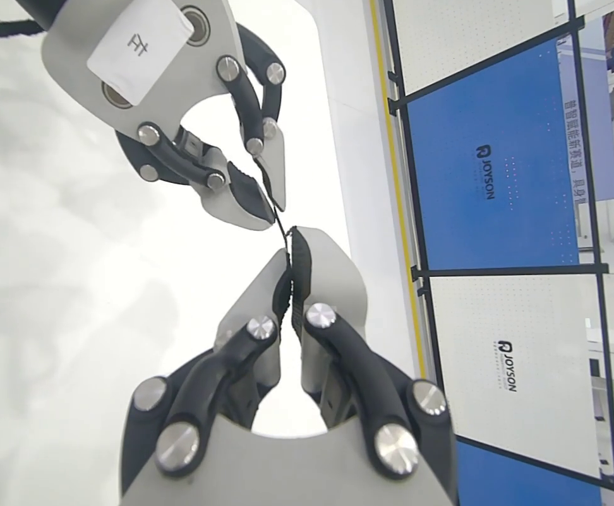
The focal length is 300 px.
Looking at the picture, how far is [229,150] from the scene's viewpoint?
0.388m

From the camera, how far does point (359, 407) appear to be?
6.5 cm

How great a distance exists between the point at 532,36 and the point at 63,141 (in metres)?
2.552

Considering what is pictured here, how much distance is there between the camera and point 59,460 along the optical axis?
0.226 m

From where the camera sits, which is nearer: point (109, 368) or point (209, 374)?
point (209, 374)

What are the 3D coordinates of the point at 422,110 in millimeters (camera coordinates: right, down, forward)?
(909, -1118, 2270)

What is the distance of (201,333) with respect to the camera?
1.105ft

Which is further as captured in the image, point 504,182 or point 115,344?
point 504,182

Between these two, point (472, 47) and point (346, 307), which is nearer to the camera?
point (346, 307)

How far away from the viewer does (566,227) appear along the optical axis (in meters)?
1.810

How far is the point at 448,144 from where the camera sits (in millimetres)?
2188

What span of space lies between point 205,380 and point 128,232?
27.1 centimetres

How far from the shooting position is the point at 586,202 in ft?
5.806

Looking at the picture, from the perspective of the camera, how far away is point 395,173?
2.332m

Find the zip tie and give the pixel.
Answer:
(278, 225)

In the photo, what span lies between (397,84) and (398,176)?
747mm

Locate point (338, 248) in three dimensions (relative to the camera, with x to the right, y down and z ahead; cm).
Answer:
(1.3, -0.1, 11.2)

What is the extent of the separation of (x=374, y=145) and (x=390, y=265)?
0.897 m
